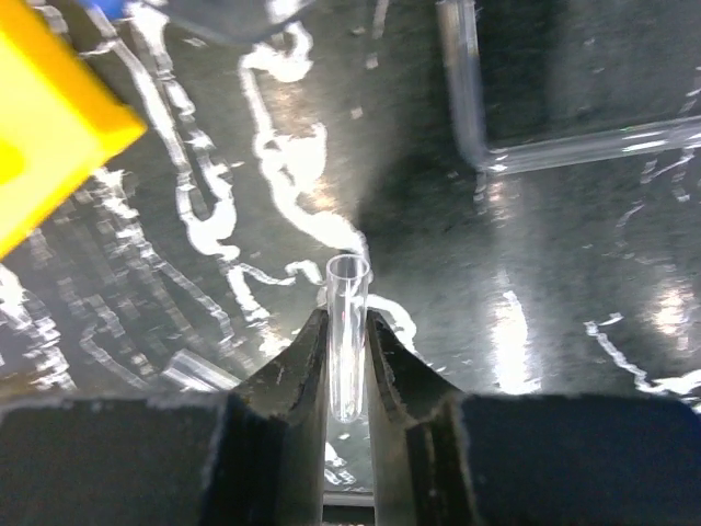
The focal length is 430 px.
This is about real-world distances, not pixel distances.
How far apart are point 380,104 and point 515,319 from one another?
9.0cm

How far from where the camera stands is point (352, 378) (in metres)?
0.153

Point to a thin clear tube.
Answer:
(348, 284)

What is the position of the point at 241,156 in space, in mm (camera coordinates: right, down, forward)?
(-37, -36, 139)

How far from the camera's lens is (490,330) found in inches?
6.37

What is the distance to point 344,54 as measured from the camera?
116mm

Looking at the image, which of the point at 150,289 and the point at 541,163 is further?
the point at 150,289

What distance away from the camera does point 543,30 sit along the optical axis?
10.4 centimetres

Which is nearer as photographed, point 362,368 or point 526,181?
point 526,181

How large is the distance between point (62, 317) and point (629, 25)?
247mm

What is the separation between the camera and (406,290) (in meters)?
0.159

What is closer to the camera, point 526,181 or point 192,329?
point 526,181

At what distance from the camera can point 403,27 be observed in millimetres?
109

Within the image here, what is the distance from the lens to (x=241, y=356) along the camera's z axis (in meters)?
0.199

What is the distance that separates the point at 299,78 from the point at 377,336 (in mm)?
76

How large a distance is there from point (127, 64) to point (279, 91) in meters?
0.048

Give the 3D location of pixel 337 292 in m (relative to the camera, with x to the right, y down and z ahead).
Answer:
(-0.005, 0.008, 0.134)

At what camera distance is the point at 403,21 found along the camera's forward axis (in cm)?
10.8
